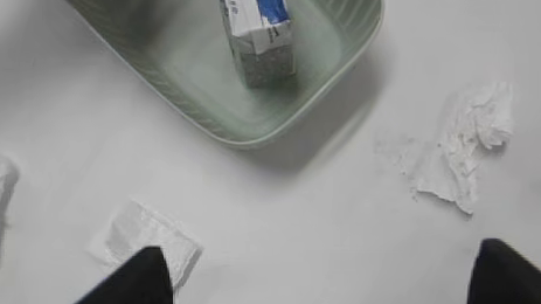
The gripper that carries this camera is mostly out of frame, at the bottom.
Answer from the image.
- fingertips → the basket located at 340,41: 33.8 centimeters
